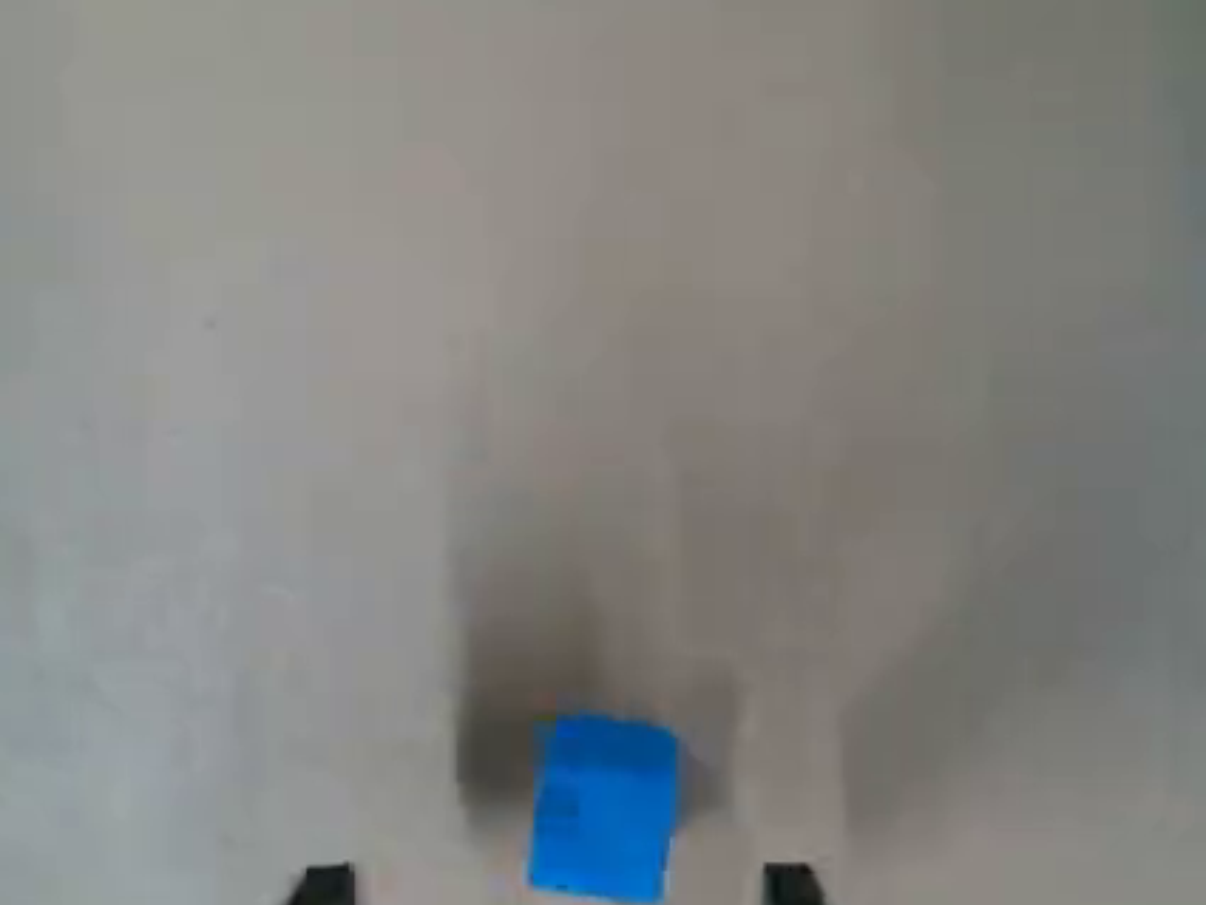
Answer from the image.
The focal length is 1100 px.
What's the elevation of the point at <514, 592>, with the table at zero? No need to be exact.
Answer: 0.00 meters
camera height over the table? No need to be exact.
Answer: 0.16 meters
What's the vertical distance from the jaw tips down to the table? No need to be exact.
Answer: 0.02 meters
